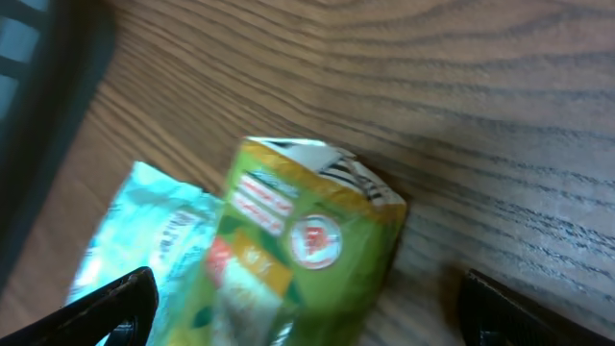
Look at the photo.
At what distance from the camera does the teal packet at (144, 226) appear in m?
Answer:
0.144 m.
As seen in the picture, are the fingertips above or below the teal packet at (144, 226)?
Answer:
Below.
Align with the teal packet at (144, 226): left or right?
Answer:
Left.
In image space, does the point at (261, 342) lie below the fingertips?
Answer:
Yes.
